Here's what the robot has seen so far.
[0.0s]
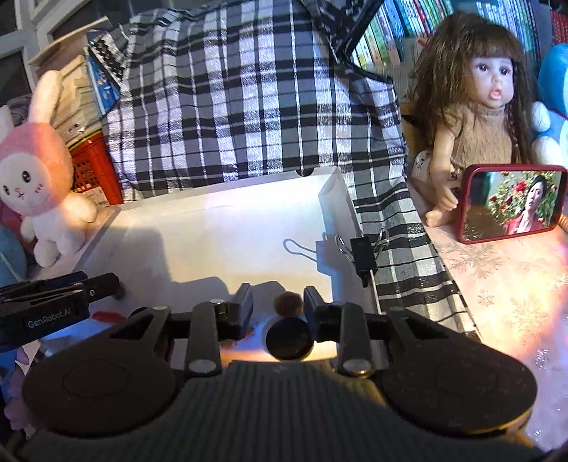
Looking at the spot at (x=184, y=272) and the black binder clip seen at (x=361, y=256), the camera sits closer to the black binder clip seen at (x=361, y=256).
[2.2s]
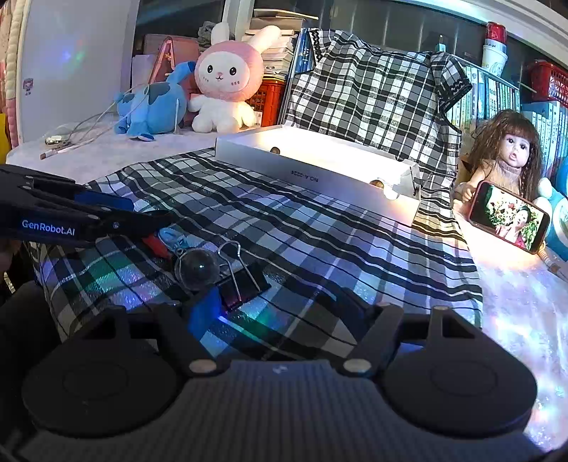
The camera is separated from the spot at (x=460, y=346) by 5.5 centimetres.
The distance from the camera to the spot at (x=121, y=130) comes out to 51.3 centimetres.
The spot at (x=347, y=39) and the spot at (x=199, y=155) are 46.7 centimetres apart.
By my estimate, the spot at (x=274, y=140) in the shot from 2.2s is 52.3 centimetres from the camera.
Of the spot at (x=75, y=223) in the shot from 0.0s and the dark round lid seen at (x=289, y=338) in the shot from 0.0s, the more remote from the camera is the spot at (x=75, y=223) in the shot from 0.0s.
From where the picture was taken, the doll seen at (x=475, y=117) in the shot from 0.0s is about 21.4 centimetres away.
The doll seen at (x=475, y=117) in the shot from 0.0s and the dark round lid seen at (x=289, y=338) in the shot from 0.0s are 28.9 centimetres apart.
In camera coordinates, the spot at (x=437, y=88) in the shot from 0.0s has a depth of 22.2 centimetres.
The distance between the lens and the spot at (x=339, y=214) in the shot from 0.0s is 25.1 centimetres.
